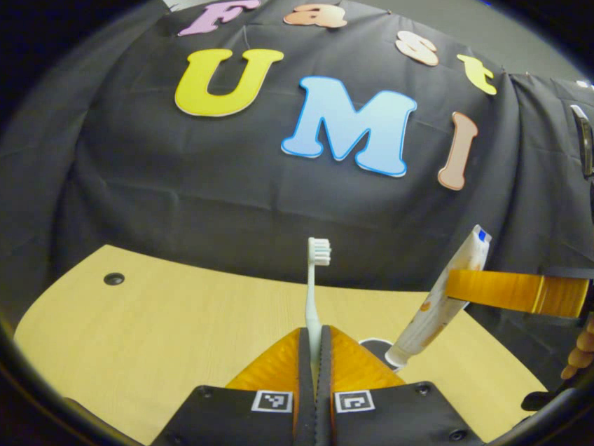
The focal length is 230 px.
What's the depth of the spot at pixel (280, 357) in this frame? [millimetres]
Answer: 97 millimetres
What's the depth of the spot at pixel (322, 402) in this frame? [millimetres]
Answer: 59 millimetres
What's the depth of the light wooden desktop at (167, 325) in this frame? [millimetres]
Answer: 332 millimetres
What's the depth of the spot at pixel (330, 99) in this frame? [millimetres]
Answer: 613 millimetres
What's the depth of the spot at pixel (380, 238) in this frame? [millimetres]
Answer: 702 millimetres
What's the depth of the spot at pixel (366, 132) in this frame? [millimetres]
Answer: 635 millimetres
